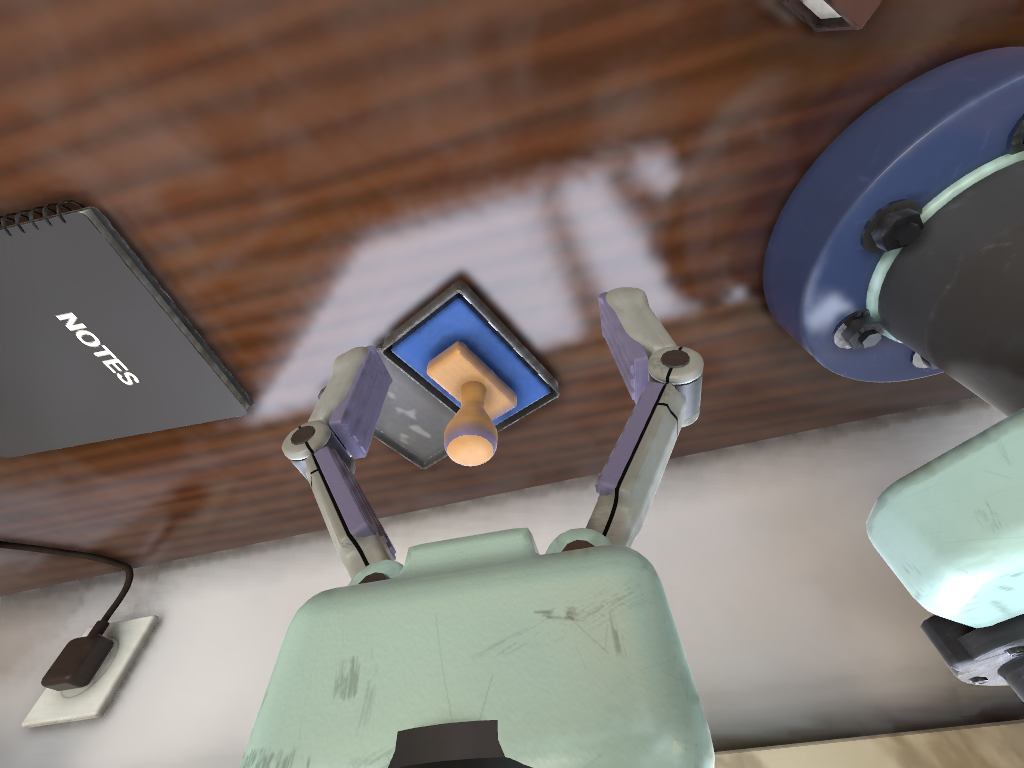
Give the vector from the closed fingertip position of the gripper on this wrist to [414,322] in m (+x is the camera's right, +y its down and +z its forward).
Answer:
(-0.055, -0.029, 0.132)

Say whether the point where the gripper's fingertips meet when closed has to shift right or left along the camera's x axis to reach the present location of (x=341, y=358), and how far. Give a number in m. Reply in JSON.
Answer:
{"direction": "left", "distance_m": 0.047}

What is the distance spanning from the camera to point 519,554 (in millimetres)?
61

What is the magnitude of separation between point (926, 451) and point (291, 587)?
1.945ft

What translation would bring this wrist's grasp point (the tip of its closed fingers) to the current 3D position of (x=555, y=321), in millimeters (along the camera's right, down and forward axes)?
(37, -33, 153)

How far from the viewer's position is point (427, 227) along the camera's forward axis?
0.239m

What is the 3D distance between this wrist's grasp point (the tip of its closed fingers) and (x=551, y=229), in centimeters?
14.2

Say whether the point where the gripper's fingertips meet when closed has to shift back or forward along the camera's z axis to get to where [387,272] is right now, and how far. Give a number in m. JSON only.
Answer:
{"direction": "forward", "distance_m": 0.126}

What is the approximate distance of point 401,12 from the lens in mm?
180

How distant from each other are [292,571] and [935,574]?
491 mm

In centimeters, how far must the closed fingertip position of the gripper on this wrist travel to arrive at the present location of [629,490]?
6.9

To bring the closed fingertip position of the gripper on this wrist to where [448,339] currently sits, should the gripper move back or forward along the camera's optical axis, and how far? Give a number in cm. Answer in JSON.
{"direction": "forward", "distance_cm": 14.2}

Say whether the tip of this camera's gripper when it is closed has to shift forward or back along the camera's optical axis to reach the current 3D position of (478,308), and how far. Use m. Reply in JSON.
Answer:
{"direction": "forward", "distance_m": 0.126}

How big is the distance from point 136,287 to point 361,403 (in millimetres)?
225

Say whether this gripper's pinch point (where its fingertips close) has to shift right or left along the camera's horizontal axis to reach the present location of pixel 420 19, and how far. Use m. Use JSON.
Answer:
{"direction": "left", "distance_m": 0.033}

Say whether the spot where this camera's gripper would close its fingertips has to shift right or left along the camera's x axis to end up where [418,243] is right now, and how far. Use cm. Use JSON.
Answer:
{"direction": "left", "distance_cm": 4.8}

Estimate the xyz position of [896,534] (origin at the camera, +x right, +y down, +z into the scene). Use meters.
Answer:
(0.151, 0.059, 0.162)

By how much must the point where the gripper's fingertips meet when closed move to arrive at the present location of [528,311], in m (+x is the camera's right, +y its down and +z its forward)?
(0.018, -0.039, 0.147)

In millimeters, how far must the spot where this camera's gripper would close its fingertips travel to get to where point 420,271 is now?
148

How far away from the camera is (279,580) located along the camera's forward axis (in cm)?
42.6
